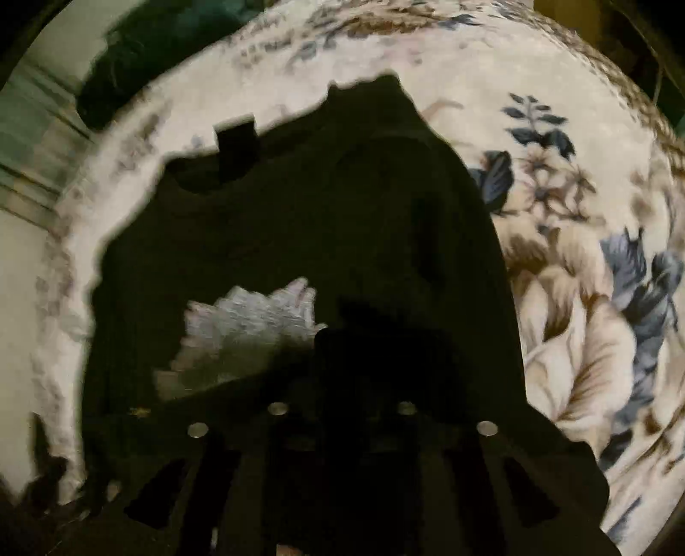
Distance of the spot at pixel [176, 396] from camera < 30 centimeters? -> Yes.
does the spot at pixel [487, 97] sit further than 6.5 centimeters away from the lens -> Yes.
what is distance between the spot at pixel [176, 396] and the spot at pixel [535, 119]
Use cm. -> 37.1 centimeters.
For this image, determine the depth of the spot at pixel [384, 90]. Use cm. -> 17.1 centimeters.
i need the depth for the spot at pixel [192, 195]
Use cm. -> 21.7 centimeters.
